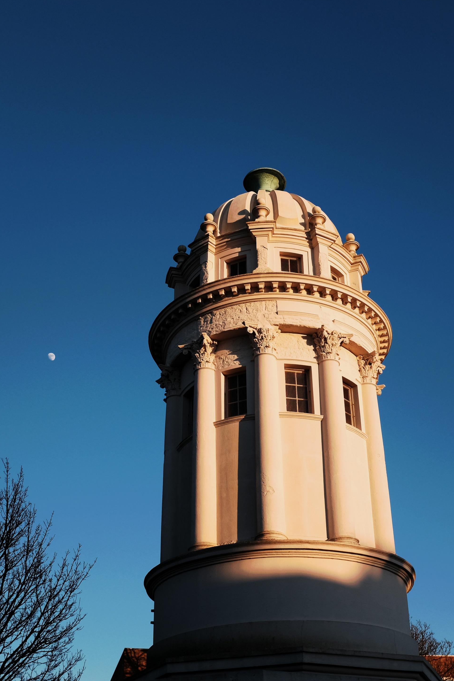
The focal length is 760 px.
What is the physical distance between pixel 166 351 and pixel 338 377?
7187 millimetres

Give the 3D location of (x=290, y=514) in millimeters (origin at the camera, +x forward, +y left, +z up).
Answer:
(23634, -1984, -5425)

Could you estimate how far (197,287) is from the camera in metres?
28.3

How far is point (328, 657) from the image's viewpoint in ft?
65.6

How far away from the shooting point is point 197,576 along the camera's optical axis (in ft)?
75.5

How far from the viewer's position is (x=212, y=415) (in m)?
25.9

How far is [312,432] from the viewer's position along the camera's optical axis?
25222 mm

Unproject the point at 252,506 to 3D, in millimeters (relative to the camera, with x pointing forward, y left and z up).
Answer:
(23918, -793, -5248)

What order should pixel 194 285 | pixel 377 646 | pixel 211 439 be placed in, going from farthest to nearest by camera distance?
1. pixel 194 285
2. pixel 211 439
3. pixel 377 646

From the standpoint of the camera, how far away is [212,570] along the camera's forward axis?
22745 millimetres

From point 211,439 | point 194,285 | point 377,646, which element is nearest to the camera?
point 377,646

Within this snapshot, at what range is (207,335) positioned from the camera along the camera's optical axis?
27228mm

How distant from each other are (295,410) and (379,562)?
5699 millimetres

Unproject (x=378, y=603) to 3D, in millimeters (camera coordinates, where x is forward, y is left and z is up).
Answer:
(22521, -4526, -7841)

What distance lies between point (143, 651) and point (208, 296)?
90.7 feet

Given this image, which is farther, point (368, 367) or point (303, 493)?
point (368, 367)

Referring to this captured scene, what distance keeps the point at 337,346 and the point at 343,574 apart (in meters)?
8.09

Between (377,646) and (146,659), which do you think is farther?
(146,659)

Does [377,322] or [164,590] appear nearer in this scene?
[164,590]

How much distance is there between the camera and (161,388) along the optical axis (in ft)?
97.9

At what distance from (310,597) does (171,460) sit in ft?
26.0

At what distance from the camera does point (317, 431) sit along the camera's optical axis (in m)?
25.3

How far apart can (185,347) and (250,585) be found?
9.36m
